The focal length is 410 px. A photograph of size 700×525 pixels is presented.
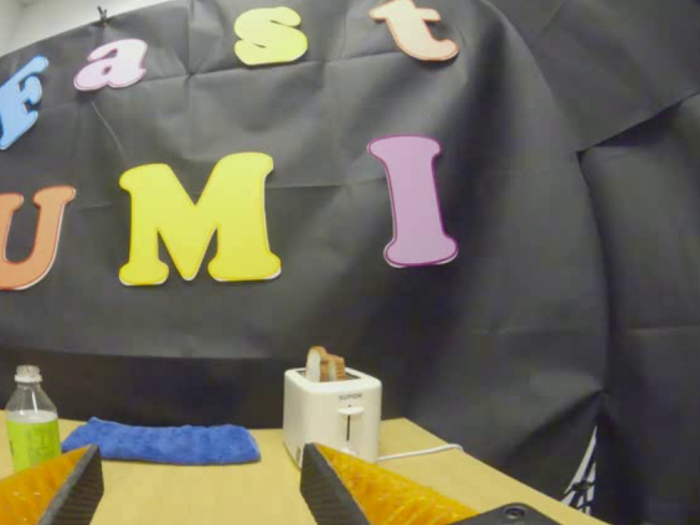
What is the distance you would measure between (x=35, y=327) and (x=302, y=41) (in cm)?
109.4

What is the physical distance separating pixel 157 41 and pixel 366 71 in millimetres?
637

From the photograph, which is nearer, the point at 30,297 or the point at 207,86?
the point at 30,297

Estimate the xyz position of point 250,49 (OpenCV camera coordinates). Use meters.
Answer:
(-0.218, -0.672, 0.929)

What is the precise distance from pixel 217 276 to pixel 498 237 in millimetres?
603

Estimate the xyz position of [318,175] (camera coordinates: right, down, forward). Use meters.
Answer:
(-0.060, -0.210, 0.834)

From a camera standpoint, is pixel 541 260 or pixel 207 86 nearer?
pixel 541 260

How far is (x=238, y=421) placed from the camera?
0.726 metres

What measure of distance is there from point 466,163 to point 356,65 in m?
0.396

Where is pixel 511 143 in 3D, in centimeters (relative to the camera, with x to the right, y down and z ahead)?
(40.8, -30.8, 85.1)

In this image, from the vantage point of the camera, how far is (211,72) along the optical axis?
35.55 inches

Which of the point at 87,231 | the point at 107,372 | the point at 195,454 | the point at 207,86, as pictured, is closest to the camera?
the point at 195,454

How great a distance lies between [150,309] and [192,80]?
0.694 metres

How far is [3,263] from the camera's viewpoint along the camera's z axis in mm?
698

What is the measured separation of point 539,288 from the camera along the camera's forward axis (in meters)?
0.792

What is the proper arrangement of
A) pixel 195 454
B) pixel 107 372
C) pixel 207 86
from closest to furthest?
pixel 195 454 → pixel 107 372 → pixel 207 86

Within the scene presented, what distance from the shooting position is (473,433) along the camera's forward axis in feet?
2.486

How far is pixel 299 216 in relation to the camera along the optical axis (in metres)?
0.814

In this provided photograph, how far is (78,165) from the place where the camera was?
79.5 centimetres

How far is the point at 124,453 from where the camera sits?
19.49 inches

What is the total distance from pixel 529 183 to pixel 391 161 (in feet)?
1.093

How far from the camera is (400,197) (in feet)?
2.637

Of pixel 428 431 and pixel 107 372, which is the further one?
pixel 428 431
